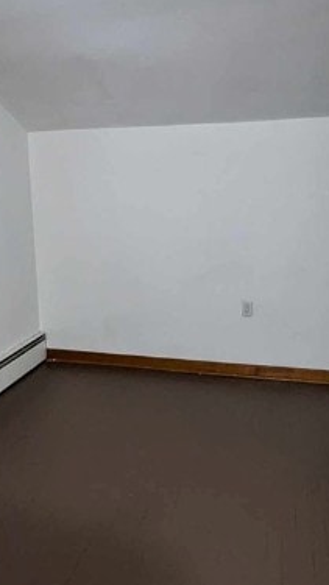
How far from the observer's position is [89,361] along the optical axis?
3.98 meters

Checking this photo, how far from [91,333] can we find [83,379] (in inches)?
16.3

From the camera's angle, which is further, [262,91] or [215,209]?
[215,209]

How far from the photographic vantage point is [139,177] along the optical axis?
3.59 meters

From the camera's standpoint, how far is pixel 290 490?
7.80ft

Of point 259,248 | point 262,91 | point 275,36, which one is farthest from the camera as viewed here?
point 259,248

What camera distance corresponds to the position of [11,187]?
352 centimetres

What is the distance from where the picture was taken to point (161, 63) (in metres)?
2.74

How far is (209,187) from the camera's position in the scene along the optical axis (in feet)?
11.4

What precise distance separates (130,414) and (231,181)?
1.62m

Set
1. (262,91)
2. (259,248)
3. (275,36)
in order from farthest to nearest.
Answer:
(259,248)
(262,91)
(275,36)

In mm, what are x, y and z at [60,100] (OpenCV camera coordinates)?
(-657, -1199, 3219)

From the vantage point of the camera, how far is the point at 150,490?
2368 millimetres

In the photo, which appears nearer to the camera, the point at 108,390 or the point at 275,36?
the point at 275,36

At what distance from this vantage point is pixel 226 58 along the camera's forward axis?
8.75 feet

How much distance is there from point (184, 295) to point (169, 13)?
1869 mm

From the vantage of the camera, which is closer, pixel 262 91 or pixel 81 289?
pixel 262 91

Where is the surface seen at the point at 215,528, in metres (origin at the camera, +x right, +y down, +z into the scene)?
(0.20, 0.94, 2.12)

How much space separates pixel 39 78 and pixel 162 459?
7.26ft

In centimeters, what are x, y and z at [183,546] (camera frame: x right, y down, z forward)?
(7, 96, 201)

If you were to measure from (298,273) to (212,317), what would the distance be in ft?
2.12

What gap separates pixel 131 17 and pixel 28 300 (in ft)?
7.04

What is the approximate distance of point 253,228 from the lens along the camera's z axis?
11.4ft
